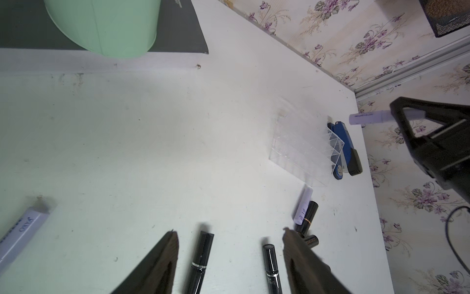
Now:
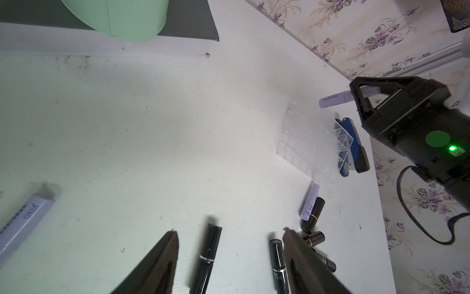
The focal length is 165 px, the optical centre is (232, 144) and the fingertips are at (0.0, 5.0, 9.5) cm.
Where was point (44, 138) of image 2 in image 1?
[40, 154]
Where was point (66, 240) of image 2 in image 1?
[60, 251]
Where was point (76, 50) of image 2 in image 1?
[70, 68]
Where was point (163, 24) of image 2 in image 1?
[153, 41]
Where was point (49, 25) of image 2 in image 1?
[44, 48]
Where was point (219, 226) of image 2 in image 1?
[211, 232]
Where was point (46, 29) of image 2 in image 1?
[41, 51]
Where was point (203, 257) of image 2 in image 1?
[196, 264]
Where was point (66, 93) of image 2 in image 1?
[61, 109]
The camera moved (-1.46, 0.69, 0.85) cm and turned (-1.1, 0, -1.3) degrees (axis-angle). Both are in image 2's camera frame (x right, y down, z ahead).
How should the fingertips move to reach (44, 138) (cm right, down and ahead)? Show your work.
Match in image 1: (40, 154)
Lens distortion: small
With the camera's turn undone = (40, 154) rotated by (1.1, 0, 1.3) degrees = (40, 146)
Shift in y = 146 − 138 = 8 px, too small to triangulate
Depth ≈ 16.6 cm
Right of the camera = (x − centre x) × depth ÷ focal length = (44 − 232) × 16.6 ÷ 165 = -18.9 cm
Down from the camera = (y − centre y) × depth ÷ focal length = (138 − 144) × 16.6 ÷ 165 = -0.6 cm
From the fingertips = (right, down, depth) − fingertips = (-18.9, -0.6, 16.6) − (0.0, 5.0, 9.5) = (-18.9, -5.6, 7.1) cm
Between the fingers? no
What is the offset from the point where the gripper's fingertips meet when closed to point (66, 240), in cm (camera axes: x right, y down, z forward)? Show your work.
Match in image 1: (60, 251)
Lens distortion: small
With the camera's turn undone = (60, 251) rotated by (1.1, 0, 1.3) degrees = (60, 243)
Shift in x = 60 − 66 = -6 px, too small to triangulate
Depth ≈ 16.0 cm
Right of the camera ≈ -16.1 cm
Down from the camera ≈ 8.8 cm
From the fingertips = (right, down, depth) − fingertips = (-16.1, 8.8, 16.0) − (0.0, 5.0, 9.5) = (-16.1, 3.8, 6.5) cm
Between the fingers? no
